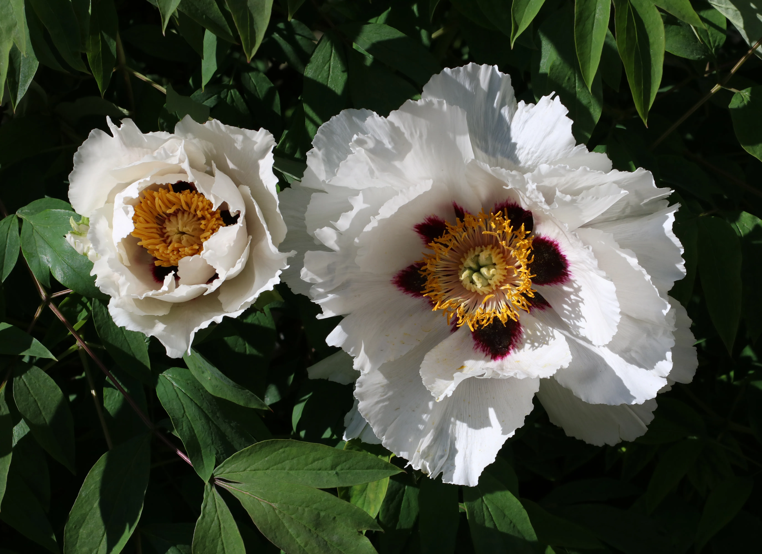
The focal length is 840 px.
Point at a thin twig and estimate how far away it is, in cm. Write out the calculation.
Pixel: (95, 399)
Edges: (80, 348), (110, 449)
Size in pixels = √((110 − 80)² + (449 − 348)²) = 105 px
Physical size ≈ 4.8 cm
Depth = focal length × physical size ÷ size in pixels = 840 × 4.8 ÷ 105 = 38.4 cm
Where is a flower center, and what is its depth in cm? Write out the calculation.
Pixel: (478, 270)
Edges: (448, 321), (509, 219)
Size in pixels = √((509 − 448)² + (321 − 219)²) = 119 px
Physical size ≈ 5.3 cm
Depth = focal length × physical size ÷ size in pixels = 840 × 5.3 ÷ 119 = 37.4 cm
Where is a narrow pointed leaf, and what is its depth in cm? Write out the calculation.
Pixel: (46, 414)
Edges: (24, 368), (75, 472)
Size in pixels = √((75 − 24)² + (472 − 368)²) = 116 px
Physical size ≈ 5.1 cm
Depth = focal length × physical size ÷ size in pixels = 840 × 5.1 ÷ 116 = 36.9 cm
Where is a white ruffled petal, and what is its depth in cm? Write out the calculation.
Pixel: (446, 420)
Edges: (356, 396), (520, 425)
Size in pixels = √((520 − 356)² + (425 − 396)²) = 167 px
Physical size ≈ 7.0 cm
Depth = focal length × physical size ÷ size in pixels = 840 × 7.0 ÷ 167 = 35.2 cm
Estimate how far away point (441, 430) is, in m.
0.357
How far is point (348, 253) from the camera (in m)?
0.335
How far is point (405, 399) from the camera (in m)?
0.359
